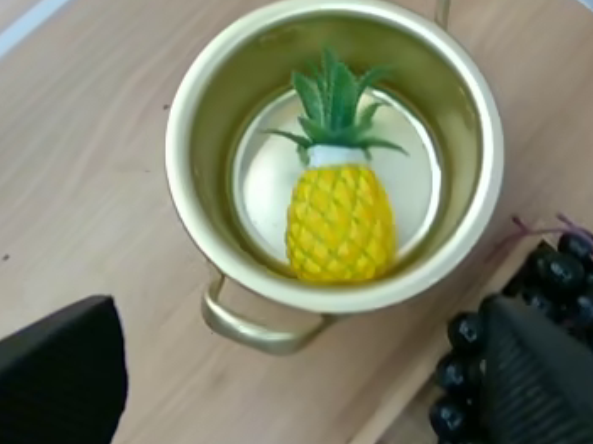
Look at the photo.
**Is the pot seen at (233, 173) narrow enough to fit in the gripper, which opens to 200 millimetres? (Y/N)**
Y.

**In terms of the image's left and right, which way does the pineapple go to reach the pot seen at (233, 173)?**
Left.

